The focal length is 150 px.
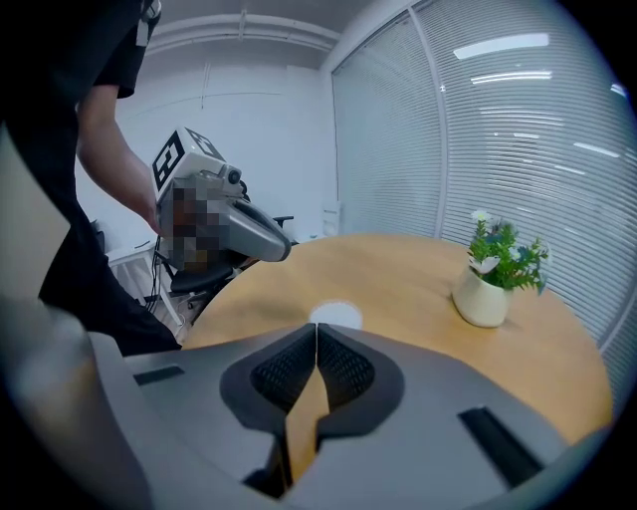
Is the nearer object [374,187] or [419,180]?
[419,180]

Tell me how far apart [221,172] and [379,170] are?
1.193m

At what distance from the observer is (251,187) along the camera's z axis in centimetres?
147.8

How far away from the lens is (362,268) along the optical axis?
41.2 centimetres

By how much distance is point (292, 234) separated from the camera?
1.843m

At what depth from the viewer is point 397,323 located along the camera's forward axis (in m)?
0.224

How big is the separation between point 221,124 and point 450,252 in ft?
7.066

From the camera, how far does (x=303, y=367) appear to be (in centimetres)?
8.2

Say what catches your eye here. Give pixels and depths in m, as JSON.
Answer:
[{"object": "container", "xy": [337, 316], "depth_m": 0.151}]

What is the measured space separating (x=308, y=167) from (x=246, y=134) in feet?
2.581

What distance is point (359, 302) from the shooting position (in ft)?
0.931

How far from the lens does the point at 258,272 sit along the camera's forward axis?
0.403m

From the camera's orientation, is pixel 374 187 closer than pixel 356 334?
No

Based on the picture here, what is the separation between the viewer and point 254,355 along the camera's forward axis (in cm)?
5.8

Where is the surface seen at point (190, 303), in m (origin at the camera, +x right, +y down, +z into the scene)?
(-1.322, 0.544, 1.210)

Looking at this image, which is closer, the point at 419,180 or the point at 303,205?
the point at 419,180

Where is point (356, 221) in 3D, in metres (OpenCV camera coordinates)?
(0.370, -0.285, 1.439)

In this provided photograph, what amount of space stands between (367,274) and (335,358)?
32.5 centimetres
